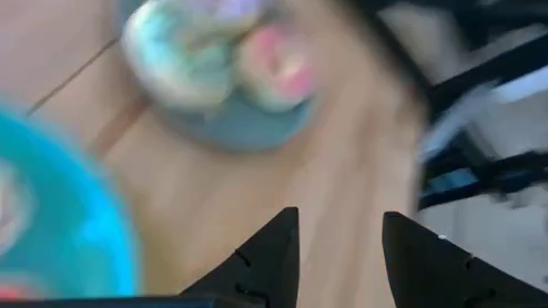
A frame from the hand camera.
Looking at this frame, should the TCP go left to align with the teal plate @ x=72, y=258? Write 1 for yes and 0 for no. 1
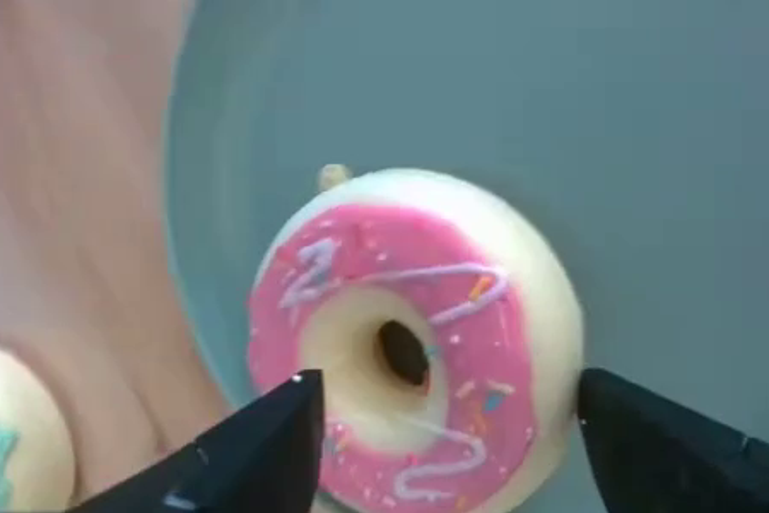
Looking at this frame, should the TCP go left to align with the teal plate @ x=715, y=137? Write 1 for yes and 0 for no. 0
